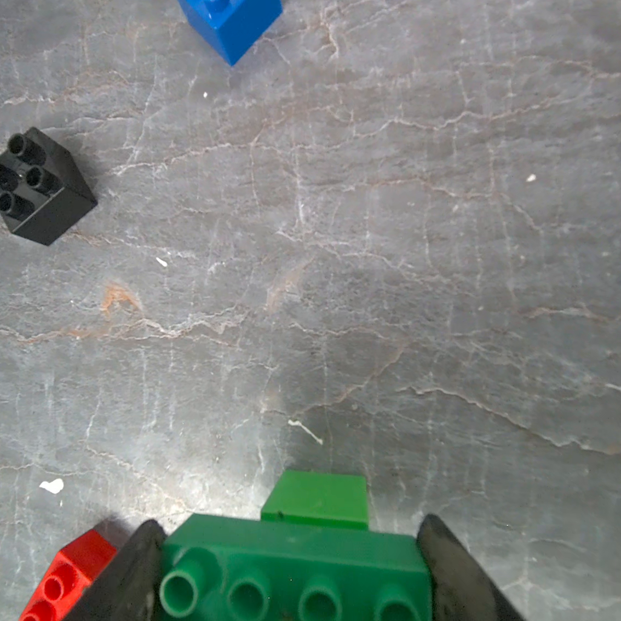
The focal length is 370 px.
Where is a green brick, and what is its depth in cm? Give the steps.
Location: (269, 588)
Edges: (161, 585), (430, 585)
Size in pixels = 430 - 161 = 269 px
Actual size ≈ 6.0 cm
Distance = focal length · actual size / size in pixels = 370 · 6.0 / 269 = 8.3 cm
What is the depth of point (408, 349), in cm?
14.1
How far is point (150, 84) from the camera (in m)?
0.169
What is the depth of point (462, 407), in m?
0.136
